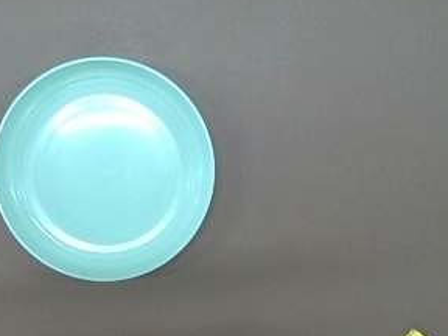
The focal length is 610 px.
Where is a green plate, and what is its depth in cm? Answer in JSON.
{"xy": [105, 167], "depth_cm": 54.8}
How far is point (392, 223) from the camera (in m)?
0.56
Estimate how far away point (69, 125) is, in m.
0.54
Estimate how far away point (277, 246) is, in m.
0.57
